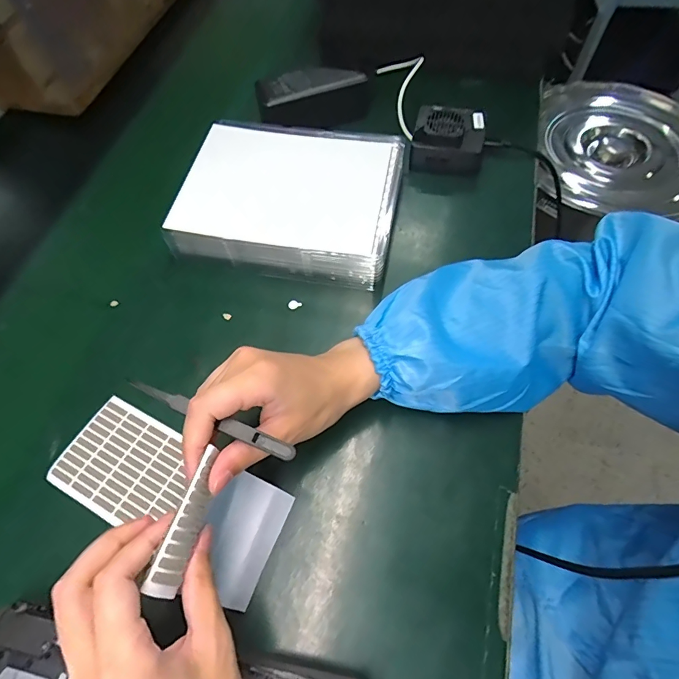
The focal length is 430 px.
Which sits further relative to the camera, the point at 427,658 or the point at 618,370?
the point at 618,370

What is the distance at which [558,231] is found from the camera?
0.841 meters

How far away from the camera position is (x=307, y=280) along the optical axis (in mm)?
425

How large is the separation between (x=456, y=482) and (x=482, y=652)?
0.349ft

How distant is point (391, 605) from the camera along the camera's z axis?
0.296 m

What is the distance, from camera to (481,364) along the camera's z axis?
0.315 m

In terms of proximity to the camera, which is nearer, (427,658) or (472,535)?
(427,658)

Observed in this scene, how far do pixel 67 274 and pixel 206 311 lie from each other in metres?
0.166

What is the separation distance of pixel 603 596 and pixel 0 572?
0.520 metres

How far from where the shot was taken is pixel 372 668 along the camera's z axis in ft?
0.929

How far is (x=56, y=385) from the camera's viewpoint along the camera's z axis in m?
0.389

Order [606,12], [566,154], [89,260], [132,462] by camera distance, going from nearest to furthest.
[132,462] < [89,260] < [566,154] < [606,12]

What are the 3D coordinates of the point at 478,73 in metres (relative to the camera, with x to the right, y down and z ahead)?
(0.175, -0.334, 0.542)

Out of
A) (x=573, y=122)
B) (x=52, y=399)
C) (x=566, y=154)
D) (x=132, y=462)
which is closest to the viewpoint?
(x=132, y=462)

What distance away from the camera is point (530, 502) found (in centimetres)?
98.5

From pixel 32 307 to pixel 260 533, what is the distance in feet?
1.076

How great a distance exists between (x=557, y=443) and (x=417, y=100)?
828mm

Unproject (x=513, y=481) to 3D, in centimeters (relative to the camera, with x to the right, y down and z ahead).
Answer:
(13.3, 10.9, 33.2)

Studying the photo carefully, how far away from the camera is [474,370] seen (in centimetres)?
31.2

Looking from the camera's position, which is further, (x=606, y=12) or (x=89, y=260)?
(x=606, y=12)

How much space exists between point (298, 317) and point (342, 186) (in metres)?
0.254

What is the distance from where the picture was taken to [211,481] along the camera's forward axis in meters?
0.250

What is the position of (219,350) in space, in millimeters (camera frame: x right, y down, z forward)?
(-111, 10, 399)
